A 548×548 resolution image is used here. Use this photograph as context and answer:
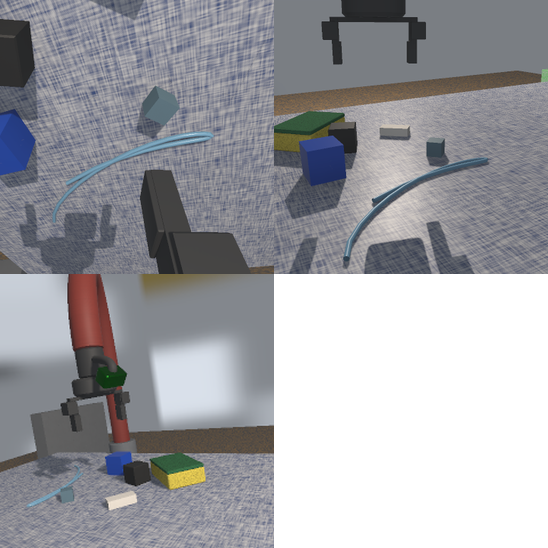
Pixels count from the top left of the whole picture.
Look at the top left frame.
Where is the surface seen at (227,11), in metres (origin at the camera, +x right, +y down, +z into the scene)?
(0.064, -0.091, 0.186)

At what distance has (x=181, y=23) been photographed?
0.19m

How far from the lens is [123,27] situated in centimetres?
18.3

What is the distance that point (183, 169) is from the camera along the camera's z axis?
293 mm

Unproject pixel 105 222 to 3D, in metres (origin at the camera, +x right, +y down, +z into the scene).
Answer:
(-0.048, 0.129, 0.357)

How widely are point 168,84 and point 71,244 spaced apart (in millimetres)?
321

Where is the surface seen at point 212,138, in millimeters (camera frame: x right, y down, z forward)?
(77, 2, 266)

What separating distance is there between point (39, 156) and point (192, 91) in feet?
0.57

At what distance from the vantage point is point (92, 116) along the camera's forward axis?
23.2 cm

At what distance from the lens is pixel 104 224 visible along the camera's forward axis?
1.185 feet

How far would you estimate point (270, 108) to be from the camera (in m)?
0.25

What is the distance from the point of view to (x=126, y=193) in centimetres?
31.5

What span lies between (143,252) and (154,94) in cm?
31.9

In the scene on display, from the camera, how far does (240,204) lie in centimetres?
34.7

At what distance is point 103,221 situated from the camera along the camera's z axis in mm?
356
